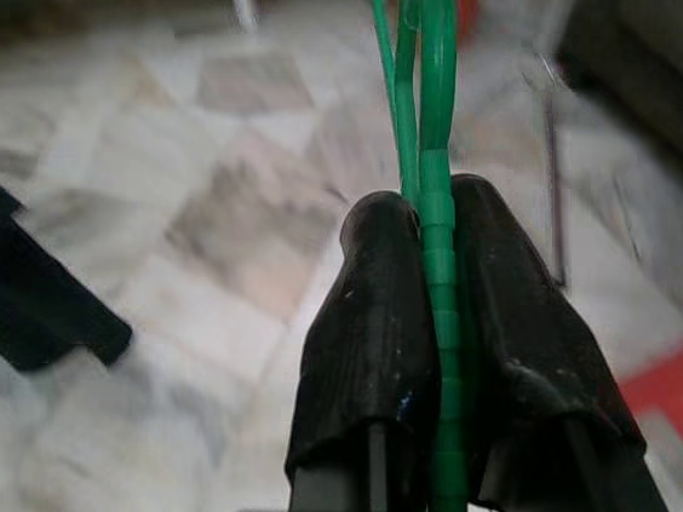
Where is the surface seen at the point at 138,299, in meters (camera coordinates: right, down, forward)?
(-0.356, 0.075, 0.865)

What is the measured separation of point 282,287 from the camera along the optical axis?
0.865 m

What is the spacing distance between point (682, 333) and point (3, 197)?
0.947m

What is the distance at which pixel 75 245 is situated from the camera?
0.934m

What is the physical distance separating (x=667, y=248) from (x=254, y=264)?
76.5 cm

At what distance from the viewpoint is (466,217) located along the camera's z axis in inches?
3.11

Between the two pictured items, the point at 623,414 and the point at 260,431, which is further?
the point at 260,431

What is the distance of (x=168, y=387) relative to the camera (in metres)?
0.778

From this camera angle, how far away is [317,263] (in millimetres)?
890

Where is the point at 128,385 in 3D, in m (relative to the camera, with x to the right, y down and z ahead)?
(-0.337, 0.205, 0.786)

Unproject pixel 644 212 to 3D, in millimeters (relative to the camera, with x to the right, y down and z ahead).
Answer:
(593, -85, 922)

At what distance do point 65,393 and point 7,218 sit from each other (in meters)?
0.512

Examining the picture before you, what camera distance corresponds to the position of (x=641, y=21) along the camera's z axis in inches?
34.30

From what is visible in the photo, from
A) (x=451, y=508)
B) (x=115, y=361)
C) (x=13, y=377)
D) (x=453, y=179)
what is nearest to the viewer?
(x=451, y=508)

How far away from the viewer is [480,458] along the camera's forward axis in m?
0.063

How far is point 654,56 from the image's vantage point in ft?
2.909

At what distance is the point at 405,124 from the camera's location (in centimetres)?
11.9

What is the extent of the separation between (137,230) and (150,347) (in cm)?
25.4

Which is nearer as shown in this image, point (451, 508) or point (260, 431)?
point (451, 508)

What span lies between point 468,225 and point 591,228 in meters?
0.948

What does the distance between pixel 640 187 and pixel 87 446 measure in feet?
3.587

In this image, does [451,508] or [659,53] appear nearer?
[451,508]

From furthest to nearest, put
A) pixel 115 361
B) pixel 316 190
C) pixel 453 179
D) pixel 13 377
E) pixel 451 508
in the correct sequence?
pixel 316 190 → pixel 13 377 → pixel 115 361 → pixel 453 179 → pixel 451 508
